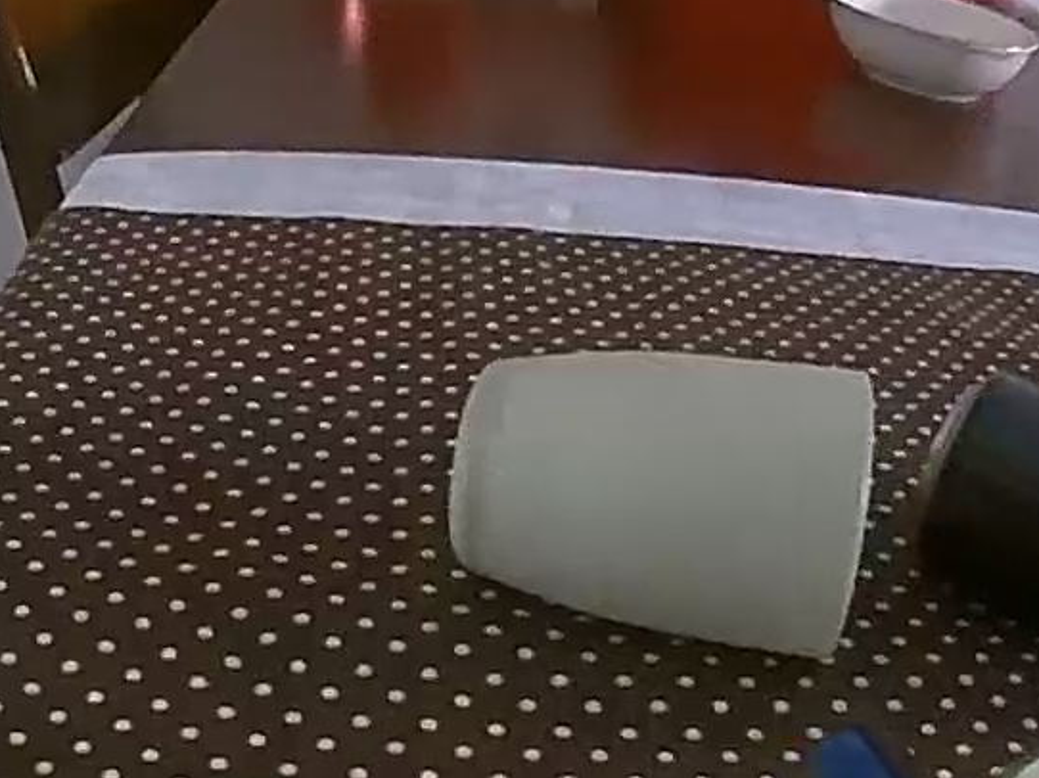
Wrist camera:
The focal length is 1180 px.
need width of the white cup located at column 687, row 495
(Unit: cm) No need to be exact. About 7 cm
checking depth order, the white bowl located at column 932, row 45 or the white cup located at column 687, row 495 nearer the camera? The white cup
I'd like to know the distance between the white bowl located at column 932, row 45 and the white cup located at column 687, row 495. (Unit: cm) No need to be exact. About 65 cm
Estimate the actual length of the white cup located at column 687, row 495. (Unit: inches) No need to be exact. About 4 in
